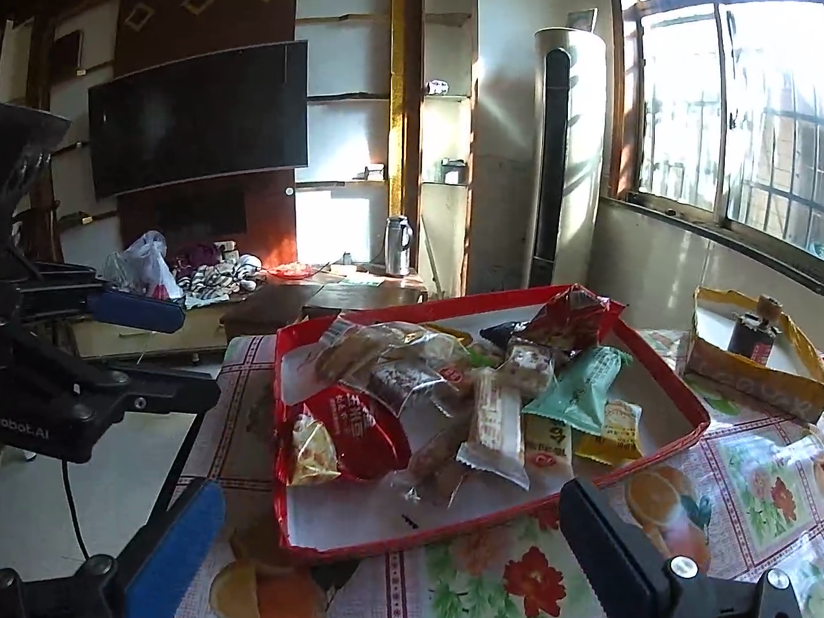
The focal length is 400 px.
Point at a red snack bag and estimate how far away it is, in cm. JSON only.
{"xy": [366, 434], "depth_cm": 22.4}
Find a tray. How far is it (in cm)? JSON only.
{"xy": [316, 524], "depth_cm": 20.6}
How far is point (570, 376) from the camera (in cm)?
23.6
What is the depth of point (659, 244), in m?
1.432
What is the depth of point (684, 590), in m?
0.050
